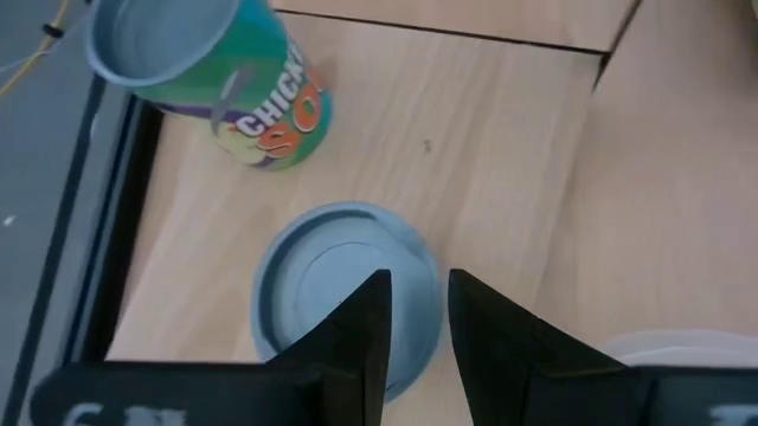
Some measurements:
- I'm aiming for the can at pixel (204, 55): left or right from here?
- Left.
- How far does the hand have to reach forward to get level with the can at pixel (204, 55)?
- 3.8 centimeters.
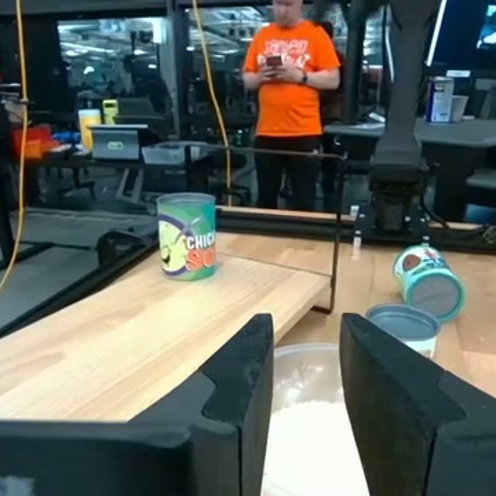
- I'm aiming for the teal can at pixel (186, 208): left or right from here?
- Left.
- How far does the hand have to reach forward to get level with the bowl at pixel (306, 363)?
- 22.5 centimeters.
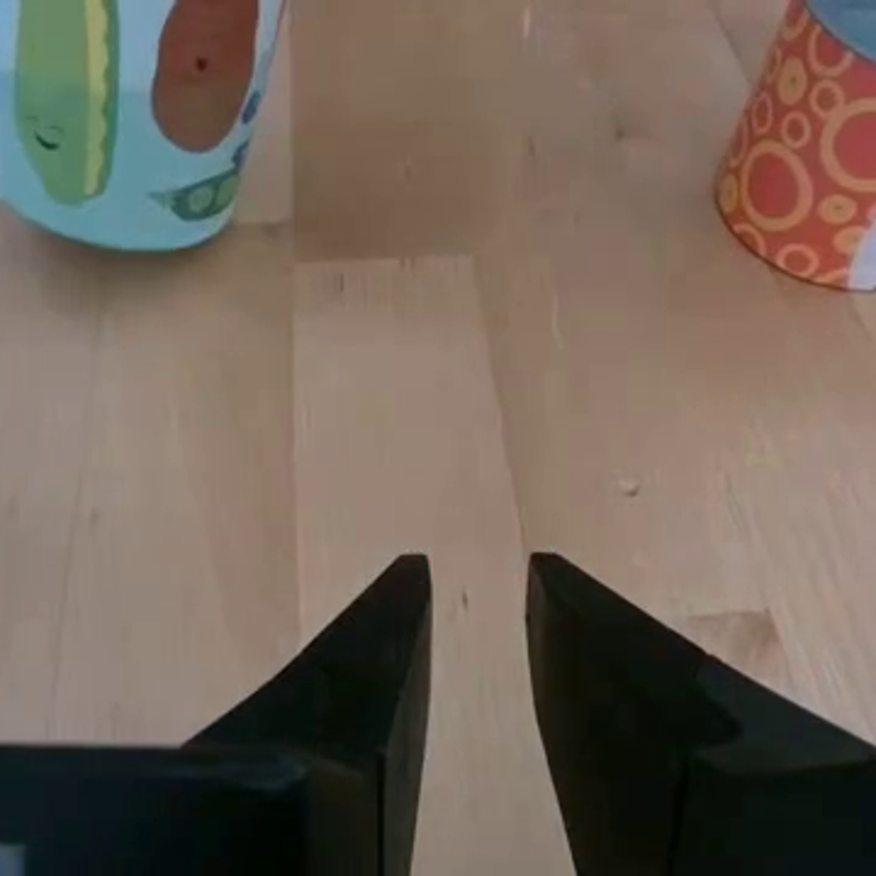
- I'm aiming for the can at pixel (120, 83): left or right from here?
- Left.
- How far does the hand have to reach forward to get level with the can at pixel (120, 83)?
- 6.9 centimeters.
